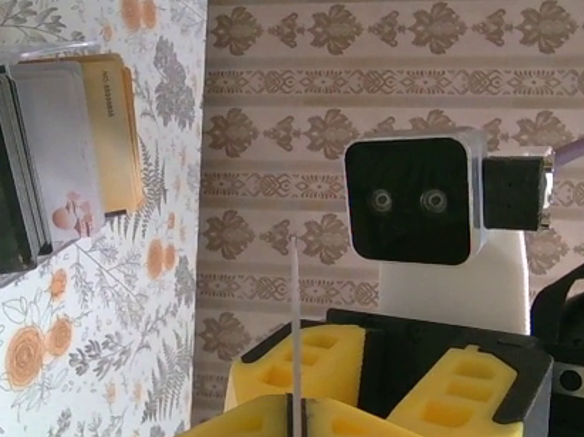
Along the depth axis, the point at (x=472, y=10) lies beyond the point at (x=483, y=202) by 55 centimetres.
Comparing how far the point at (x=492, y=351) and the point at (x=223, y=41) are from the camera, the nearer is the point at (x=492, y=351).
The vector from the point at (x=472, y=10) to the point at (x=269, y=202) has a length of 37 centimetres.
The depth of the point at (x=34, y=108) is 26 centimetres.
The actual distance between the point at (x=492, y=351) and the point at (x=401, y=260) is close to 5 centimetres.
Out of the point at (x=401, y=260) and the point at (x=269, y=202), closest to the camera is the point at (x=401, y=260).
The segment joining the point at (x=34, y=108) and the point at (x=223, y=41) has a length of 54 centimetres.
